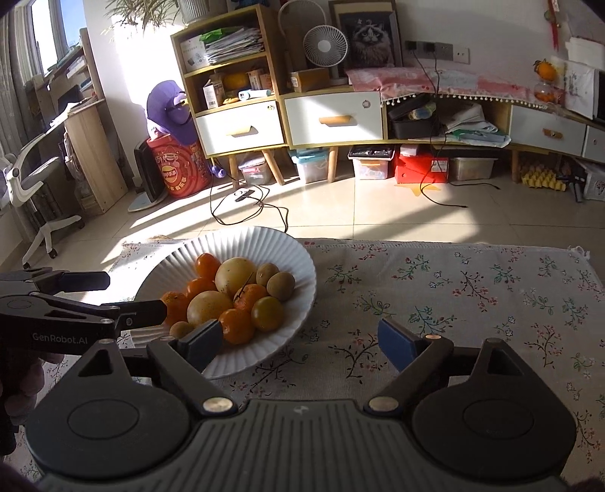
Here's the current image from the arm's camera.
what is distance of pixel (x=191, y=189) to the camera
Measure in inches. Format: JSON
Answer: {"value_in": 50.7}
i need the depth for pixel (x=330, y=193)
Measure in inches. Format: JSON
Answer: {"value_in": 42.4}
In this image, which is closer: pixel (x=165, y=235) or pixel (x=361, y=303)? Format: JSON
Answer: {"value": "pixel (x=361, y=303)"}
